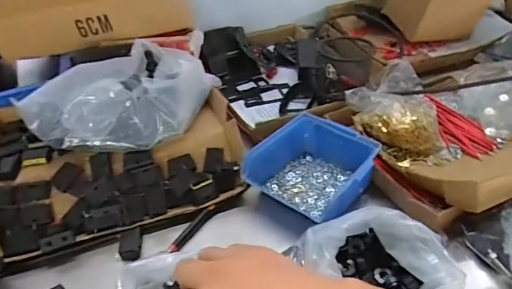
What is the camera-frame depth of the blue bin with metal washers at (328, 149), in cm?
51.5
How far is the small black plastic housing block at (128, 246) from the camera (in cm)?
47.0
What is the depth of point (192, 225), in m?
0.479
